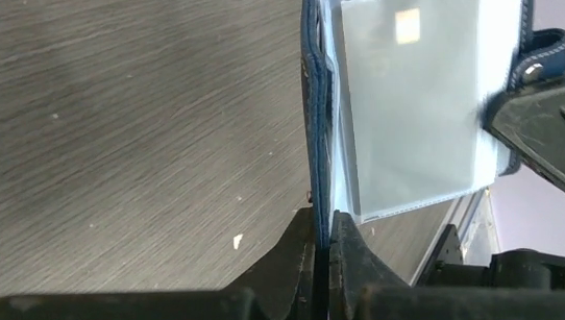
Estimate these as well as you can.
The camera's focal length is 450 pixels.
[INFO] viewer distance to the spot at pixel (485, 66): 16cm.
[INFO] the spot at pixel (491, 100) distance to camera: 16cm.
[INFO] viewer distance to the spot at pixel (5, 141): 20cm.
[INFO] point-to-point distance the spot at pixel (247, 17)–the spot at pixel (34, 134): 16cm.
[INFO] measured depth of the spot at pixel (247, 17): 32cm.
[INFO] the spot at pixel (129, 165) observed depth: 24cm.
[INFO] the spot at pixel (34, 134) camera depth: 21cm.
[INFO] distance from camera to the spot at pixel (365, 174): 17cm.
